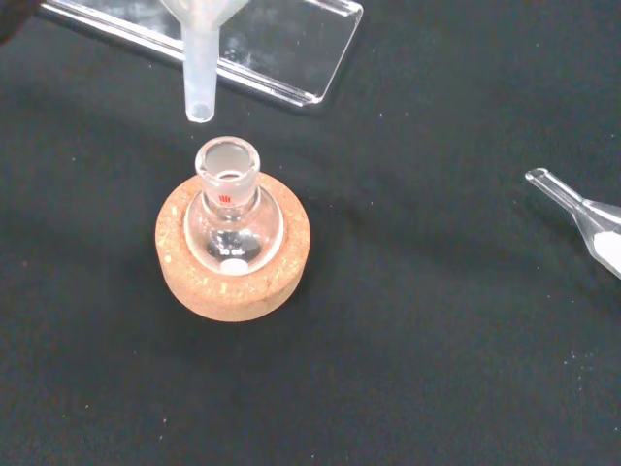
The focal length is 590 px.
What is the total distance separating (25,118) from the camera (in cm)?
35.1

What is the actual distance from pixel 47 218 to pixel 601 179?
341 mm

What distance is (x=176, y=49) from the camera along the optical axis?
15.37 inches

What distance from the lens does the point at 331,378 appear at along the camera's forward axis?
0.305m

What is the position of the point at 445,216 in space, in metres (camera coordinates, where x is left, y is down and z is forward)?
(-0.081, -0.010, 0.361)

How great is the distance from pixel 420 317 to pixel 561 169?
5.89 inches

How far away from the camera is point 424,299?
0.333m

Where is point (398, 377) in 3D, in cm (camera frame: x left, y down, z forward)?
(-4.4, 7.5, 31.1)

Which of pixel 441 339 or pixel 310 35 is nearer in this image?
pixel 441 339

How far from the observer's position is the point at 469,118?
400mm

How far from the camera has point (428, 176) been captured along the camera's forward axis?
1.226ft

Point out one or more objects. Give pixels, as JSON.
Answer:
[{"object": "funnel", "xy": [198, 73]}]

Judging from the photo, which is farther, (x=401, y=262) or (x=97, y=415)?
(x=401, y=262)

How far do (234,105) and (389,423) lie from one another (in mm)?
213

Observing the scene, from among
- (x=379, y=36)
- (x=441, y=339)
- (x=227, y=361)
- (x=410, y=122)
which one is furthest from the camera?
(x=379, y=36)

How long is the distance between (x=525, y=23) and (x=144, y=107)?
0.947 ft

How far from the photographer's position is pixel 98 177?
34.0cm

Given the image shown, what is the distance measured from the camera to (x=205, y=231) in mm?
286
